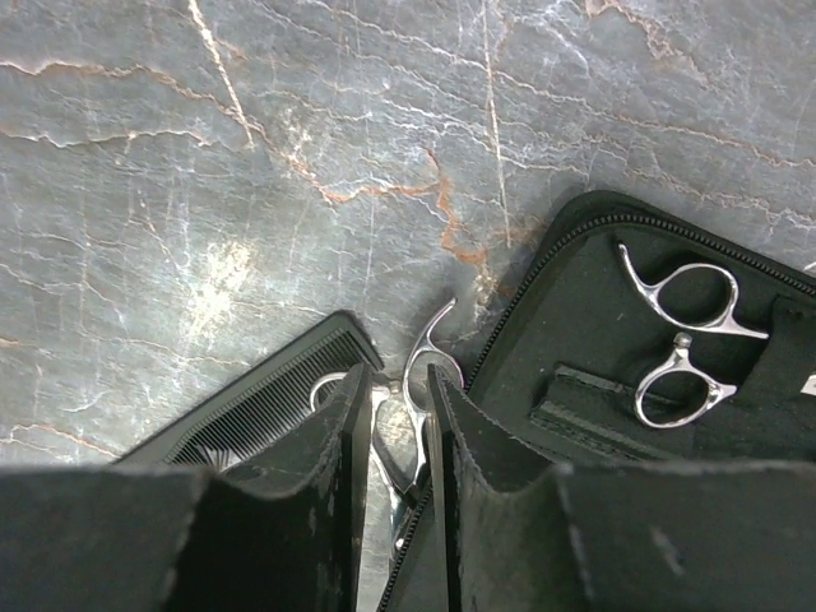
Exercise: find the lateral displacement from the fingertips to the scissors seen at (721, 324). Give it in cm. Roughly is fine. About 10 cm right, I think.
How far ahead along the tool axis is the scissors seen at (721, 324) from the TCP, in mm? Approximately 16 mm.
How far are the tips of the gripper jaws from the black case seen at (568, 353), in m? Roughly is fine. About 0.06 m straight-line.
